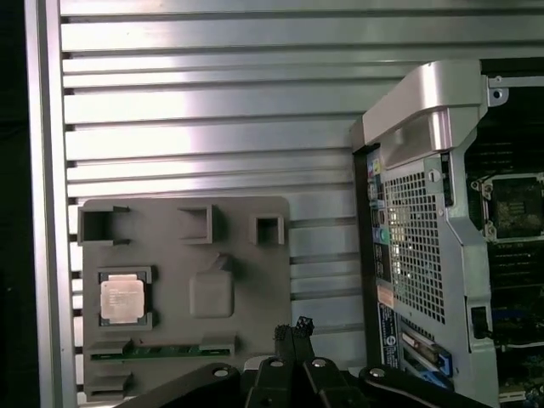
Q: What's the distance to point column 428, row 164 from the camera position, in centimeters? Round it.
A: 23 cm
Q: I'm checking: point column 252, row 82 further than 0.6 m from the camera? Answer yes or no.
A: no
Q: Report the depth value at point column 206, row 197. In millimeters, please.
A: 367 mm
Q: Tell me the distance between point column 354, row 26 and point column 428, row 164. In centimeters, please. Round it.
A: 24 cm
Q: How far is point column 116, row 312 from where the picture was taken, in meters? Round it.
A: 0.34 m
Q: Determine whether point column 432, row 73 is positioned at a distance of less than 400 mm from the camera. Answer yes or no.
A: yes
